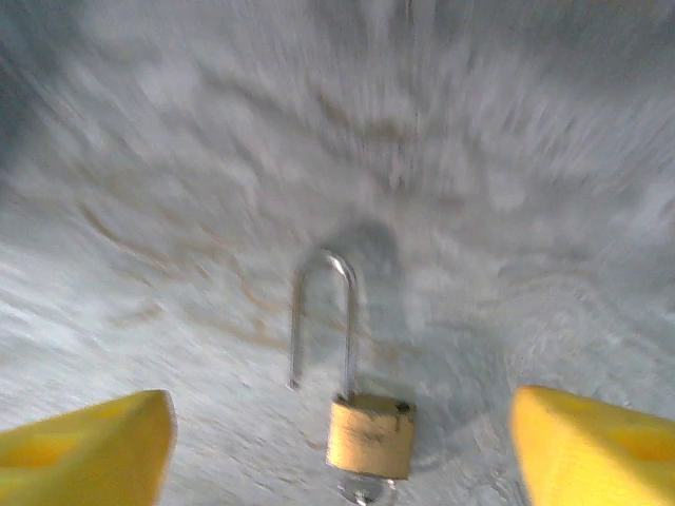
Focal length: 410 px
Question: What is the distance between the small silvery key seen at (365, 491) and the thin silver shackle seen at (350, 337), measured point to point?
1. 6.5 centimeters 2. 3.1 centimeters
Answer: 1

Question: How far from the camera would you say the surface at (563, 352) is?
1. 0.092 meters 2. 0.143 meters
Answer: 2

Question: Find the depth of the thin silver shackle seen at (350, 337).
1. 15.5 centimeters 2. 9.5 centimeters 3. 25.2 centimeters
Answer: 1

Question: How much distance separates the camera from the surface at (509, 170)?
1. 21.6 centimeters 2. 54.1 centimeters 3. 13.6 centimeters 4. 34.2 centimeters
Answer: 3

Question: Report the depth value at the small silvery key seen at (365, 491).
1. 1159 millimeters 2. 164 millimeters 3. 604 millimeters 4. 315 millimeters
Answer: 2

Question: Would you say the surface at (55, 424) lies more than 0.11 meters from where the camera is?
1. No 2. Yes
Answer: 1

